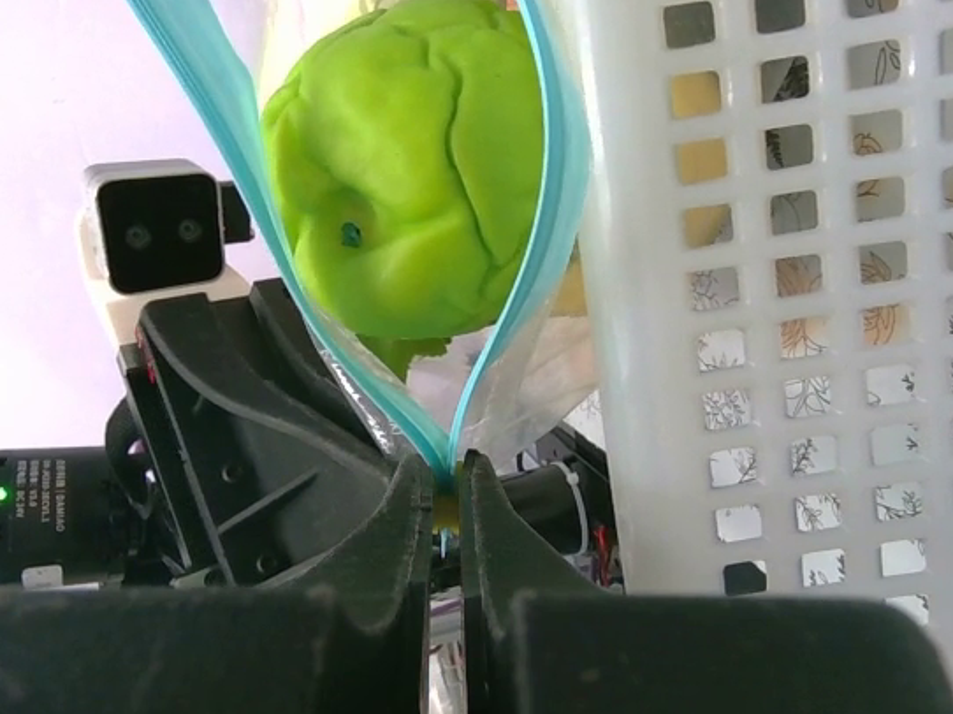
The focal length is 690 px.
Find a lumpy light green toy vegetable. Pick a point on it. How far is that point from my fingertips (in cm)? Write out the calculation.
Where the fingertips would meet: at (451, 473), depth: about 14.9 cm
Lumpy light green toy vegetable: at (405, 125), depth: about 12.0 cm
Forward = object depth - fingertip depth = 12.0 - 14.9 = -2.9 cm
Right of the fingertips: about -0.8 cm
Down from the fingertips: about -6.4 cm
Straight-line distance = sqrt(forward^2 + right^2 + down^2) = sqrt((-2.9)^2 + (-0.8)^2 + (-6.4)^2) = 7.1 cm
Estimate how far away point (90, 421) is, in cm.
68.9
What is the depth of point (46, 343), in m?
0.662
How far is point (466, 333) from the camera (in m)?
0.142
